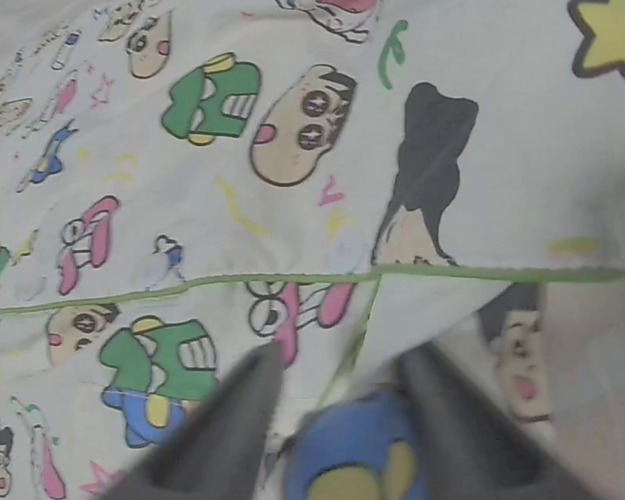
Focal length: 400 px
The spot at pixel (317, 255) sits 0.13 m from the camera.
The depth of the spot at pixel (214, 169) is 0.16 m.
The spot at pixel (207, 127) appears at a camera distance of 0.17 m.
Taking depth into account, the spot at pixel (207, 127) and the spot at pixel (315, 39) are 0.06 m apart.
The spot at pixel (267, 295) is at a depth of 0.14 m.
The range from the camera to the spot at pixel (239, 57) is 0.17 m.
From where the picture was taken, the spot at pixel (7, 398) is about 0.18 m away.
